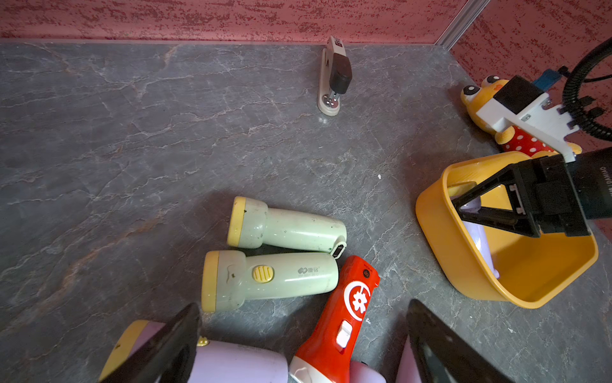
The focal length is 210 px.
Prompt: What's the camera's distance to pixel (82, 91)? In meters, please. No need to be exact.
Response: The camera is 0.25 m from pixel (82, 91).

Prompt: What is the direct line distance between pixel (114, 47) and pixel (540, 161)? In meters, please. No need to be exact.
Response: 0.50 m or so.

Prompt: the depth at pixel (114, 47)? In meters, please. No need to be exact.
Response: Roughly 0.28 m.

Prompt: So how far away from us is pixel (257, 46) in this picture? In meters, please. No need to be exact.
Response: It's about 0.37 m away.

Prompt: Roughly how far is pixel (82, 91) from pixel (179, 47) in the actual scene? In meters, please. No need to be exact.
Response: 0.13 m or so.

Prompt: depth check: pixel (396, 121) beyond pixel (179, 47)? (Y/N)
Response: Y

